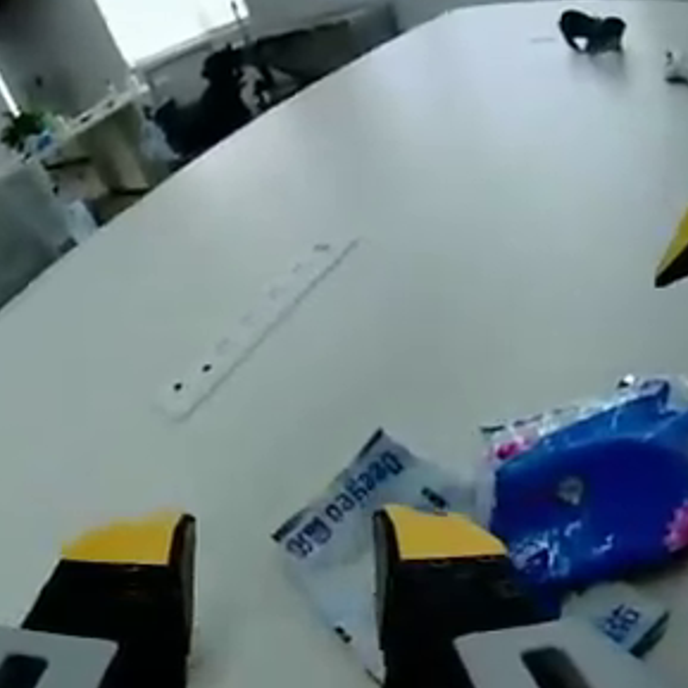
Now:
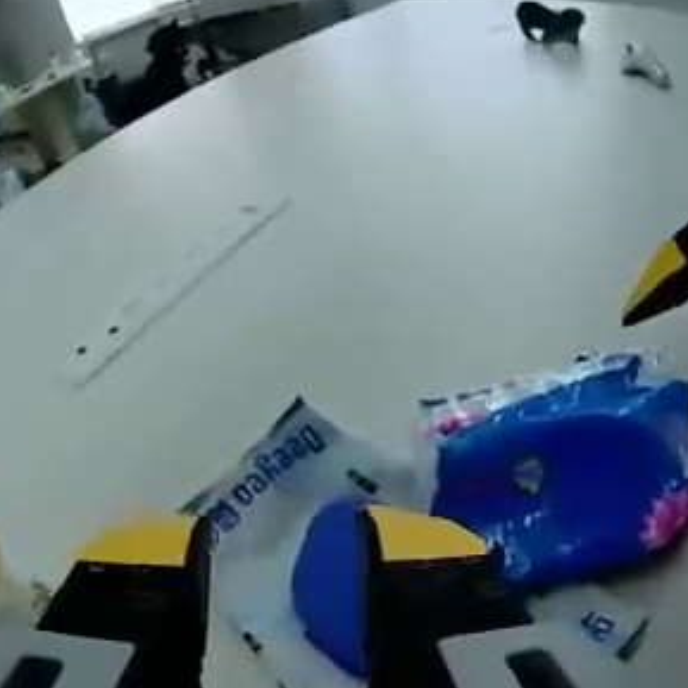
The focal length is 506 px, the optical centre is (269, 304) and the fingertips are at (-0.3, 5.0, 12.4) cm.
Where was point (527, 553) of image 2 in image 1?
[567, 556]
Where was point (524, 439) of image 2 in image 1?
[568, 460]
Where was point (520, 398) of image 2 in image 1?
[566, 424]
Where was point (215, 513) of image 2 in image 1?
[310, 528]
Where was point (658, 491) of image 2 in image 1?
[679, 502]
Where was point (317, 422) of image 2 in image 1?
[395, 448]
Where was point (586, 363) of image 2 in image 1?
[626, 389]
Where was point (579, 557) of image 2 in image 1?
[609, 560]
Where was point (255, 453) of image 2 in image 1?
[344, 477]
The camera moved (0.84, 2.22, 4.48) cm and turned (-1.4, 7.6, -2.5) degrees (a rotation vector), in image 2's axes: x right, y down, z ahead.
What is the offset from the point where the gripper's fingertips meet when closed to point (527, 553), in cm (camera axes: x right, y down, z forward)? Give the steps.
In image 1: (567, 556)
Lens distortion: too large to triangulate
Depth ≈ 16.9 cm
Right of the camera ≈ 10.6 cm
Down from the camera ≈ 10.2 cm
From the fingertips = (right, down, depth) - fingertips = (10.6, 10.2, 16.9) - (-0.3, 5.0, 12.4) = (10.9, 5.2, 4.5) cm
If I closed now, would that point be between the fingertips? no
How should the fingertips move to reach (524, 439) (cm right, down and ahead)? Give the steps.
In image 1: (568, 460)
Lens distortion: too large to triangulate
Depth ≈ 18.7 cm
Right of the camera ≈ 10.7 cm
Down from the camera ≈ 5.7 cm
From the fingertips = (right, down, depth) - fingertips = (10.7, 5.7, 18.7) - (-0.3, 5.0, 12.4) = (11.0, 0.7, 6.3) cm
If I closed now, would that point be between the fingertips? no
